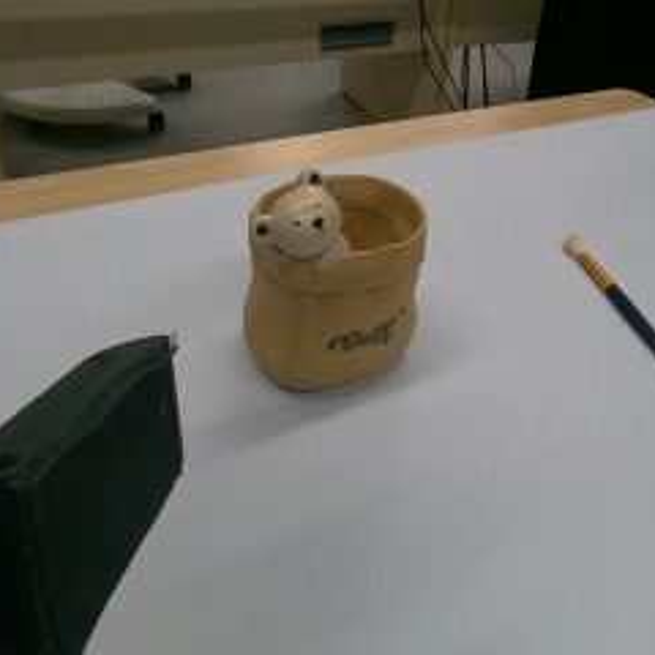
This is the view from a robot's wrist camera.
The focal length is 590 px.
Can the hand, opened 37 millimeters, get around the tan sack-shaped cup?
Answer: Nope.
Which is farther away in this picture, the tan sack-shaped cup or the brush?
Answer: The brush.
What is the longest measurement of the tan sack-shaped cup? No need to be exact.
Answer: Roughly 100 millimeters.
